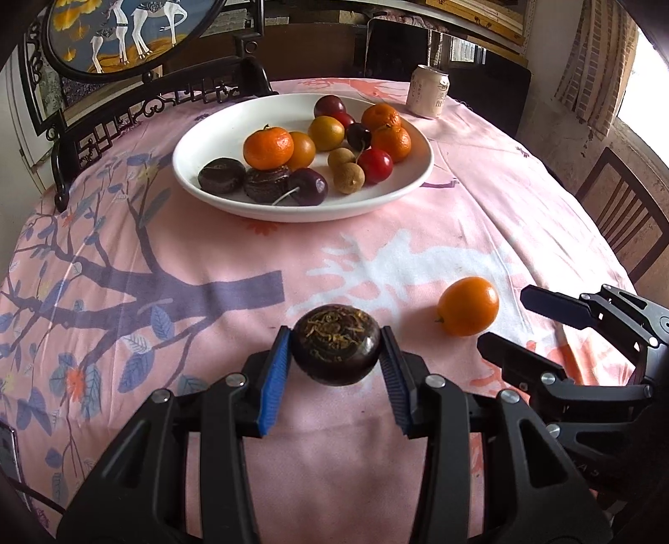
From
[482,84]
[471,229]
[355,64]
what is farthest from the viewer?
[482,84]

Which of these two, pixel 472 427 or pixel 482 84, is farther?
pixel 482 84

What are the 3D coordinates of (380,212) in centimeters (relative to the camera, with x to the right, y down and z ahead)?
(3.7, -4.8, 20.1)

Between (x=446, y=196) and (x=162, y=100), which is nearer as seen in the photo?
(x=446, y=196)

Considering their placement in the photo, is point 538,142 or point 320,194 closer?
point 320,194

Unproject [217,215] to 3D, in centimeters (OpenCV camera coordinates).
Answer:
(-9.5, -4.6, 19.1)

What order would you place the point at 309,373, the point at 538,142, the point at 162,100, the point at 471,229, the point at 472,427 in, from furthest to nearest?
the point at 538,142, the point at 162,100, the point at 471,229, the point at 309,373, the point at 472,427

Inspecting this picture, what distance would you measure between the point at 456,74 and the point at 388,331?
2.449 meters

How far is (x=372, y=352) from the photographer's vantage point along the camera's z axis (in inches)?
4.18

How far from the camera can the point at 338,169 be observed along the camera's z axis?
0.643 ft

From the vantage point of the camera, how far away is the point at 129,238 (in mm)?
173

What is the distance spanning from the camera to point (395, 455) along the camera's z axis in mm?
107

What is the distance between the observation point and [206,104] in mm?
354

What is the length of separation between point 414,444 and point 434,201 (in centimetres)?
19.9

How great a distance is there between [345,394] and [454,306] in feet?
0.259

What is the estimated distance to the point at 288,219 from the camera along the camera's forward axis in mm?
163

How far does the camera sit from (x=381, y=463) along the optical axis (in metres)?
0.105

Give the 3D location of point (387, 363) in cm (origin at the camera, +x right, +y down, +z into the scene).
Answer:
(2.2, 3.8, 10.2)

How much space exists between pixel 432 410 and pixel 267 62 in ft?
3.830

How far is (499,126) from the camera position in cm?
116.0

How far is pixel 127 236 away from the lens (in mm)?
175

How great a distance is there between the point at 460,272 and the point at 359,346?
0.380ft

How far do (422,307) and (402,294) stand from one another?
0.052 feet
